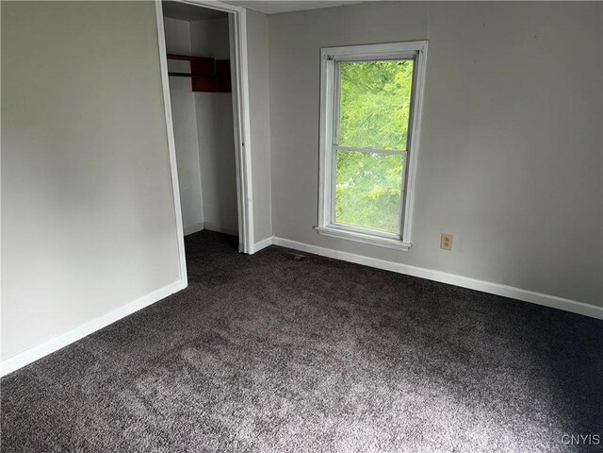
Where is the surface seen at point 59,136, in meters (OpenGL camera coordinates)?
(-1.26, 0.47, -2.11)

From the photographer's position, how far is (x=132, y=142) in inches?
97.3

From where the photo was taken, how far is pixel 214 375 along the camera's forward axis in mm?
2111

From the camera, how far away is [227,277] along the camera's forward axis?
3.21 meters

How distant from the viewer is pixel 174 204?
9.27 ft

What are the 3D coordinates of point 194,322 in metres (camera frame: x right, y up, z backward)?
(-0.69, -0.62, -2.60)

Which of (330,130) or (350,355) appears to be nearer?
(350,355)

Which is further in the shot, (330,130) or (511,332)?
(330,130)

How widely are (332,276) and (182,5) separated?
2.38 m

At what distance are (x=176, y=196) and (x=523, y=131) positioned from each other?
231 cm

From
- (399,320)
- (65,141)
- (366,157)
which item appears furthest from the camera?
(366,157)

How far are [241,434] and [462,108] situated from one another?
2.34 meters

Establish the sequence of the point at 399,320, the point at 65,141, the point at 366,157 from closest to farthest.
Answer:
the point at 65,141
the point at 399,320
the point at 366,157

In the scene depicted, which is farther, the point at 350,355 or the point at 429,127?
the point at 429,127

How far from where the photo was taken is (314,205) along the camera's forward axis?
354cm

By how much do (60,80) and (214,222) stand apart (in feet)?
7.73

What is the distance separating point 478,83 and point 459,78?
0.12 m

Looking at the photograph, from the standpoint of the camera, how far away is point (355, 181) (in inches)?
131

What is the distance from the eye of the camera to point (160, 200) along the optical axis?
108 inches

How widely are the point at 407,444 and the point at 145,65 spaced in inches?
96.9

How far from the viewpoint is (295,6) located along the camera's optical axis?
2930mm

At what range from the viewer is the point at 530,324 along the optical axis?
100 inches

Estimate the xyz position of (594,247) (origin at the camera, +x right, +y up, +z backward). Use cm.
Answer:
(183, -13, -251)
